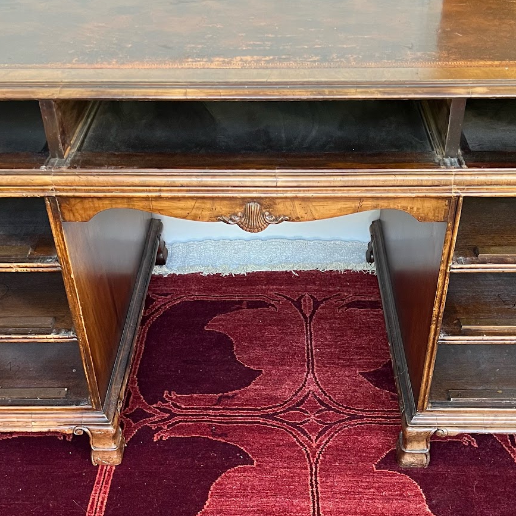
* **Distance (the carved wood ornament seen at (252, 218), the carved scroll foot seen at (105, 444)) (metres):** 0.54
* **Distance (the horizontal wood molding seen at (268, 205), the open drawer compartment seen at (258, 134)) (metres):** 0.14
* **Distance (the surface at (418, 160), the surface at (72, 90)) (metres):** 0.52
